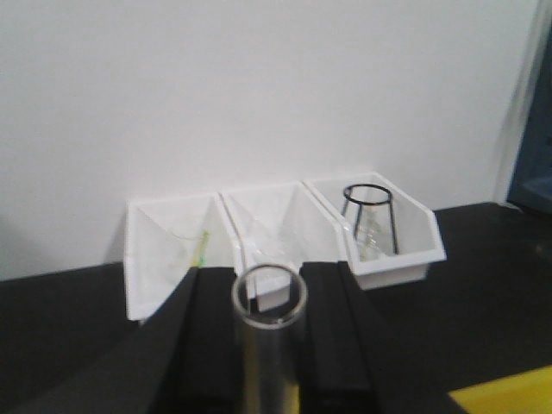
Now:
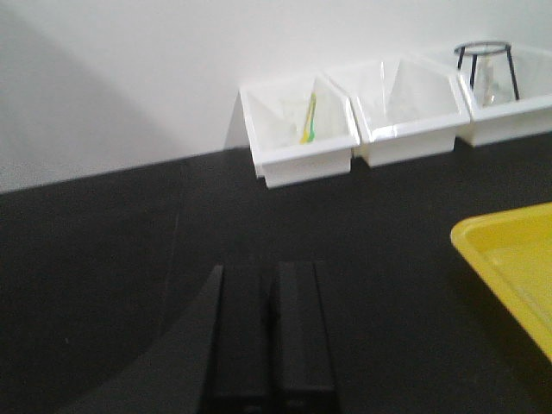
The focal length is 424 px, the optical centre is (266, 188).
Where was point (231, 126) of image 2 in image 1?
[114, 241]
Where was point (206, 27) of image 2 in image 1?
[93, 141]
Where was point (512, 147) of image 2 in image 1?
[389, 298]
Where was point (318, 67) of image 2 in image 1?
[214, 187]
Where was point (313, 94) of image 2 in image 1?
[207, 216]
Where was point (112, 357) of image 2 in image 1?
out of view
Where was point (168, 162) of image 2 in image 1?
[34, 279]
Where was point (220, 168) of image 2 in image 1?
[95, 296]
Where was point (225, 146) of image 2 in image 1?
[104, 261]
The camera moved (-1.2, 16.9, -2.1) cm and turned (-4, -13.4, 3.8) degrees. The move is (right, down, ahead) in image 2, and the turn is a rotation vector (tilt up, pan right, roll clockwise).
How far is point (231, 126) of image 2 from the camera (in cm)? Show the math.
In image 1: (114, 241)
Lens distortion: small
Without the rotation = (114, 241) rotated by (4, 13.4, -3.8) degrees = (222, 215)
Parallax in y = 215 - 126 = 89 px
Pixels from centre = 215 - 188 = 27 px
Depth = (focal length * move down - pixels from centre * move ahead) / parallax = (424 * 16.9 - 27 * (-2.1)) / 89 = (7165.6 - (-56.7)) / 89 = 7222.3 / 89 = 81.1 cm
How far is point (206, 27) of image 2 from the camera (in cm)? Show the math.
In image 1: (93, 141)
Lens distortion: small
Without the rotation = (93, 141) rotated by (4, 13.4, -3.8) degrees = (196, 122)
Parallax in y = 122 - 27 = 95 px
Pixels from centre = 122 - 188 = -66 px
Depth = (focal length * move down - pixels from centre * move ahead) / parallax = (424 * 16.9 - (-66) * (-2.1)) / 95 = (7165.6 - 138.6) / 95 = 7027 / 95 = 74.0 cm
